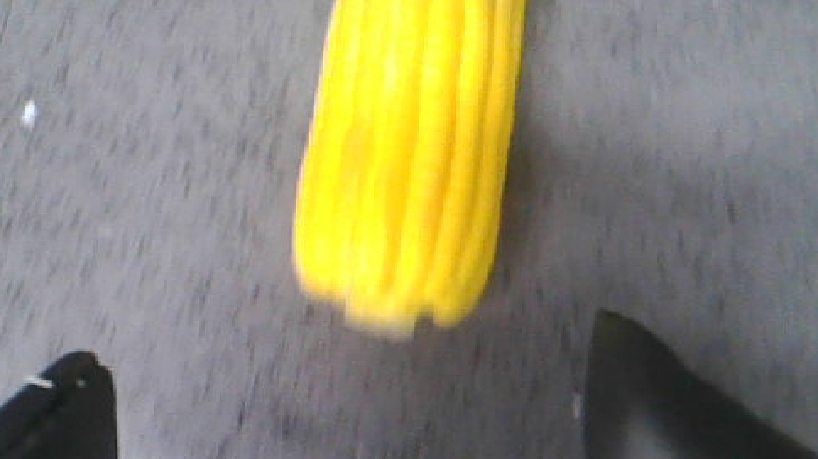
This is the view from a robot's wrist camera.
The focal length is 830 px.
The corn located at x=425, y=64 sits 0.11 metres from the gripper's fingertips.
